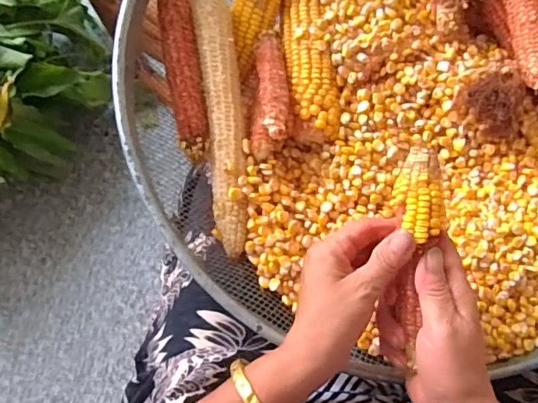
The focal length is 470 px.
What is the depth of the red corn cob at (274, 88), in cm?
41.6
